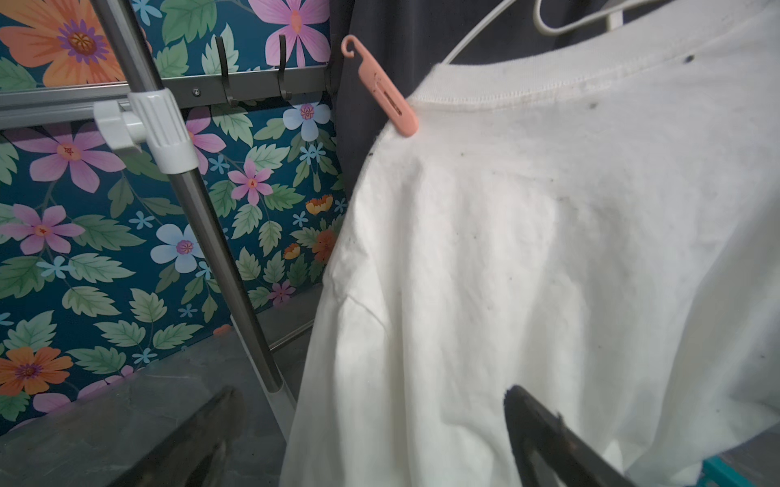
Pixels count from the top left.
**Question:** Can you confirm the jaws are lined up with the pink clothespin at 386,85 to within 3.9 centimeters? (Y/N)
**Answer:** N

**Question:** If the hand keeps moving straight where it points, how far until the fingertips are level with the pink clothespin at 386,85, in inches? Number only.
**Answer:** 6.0

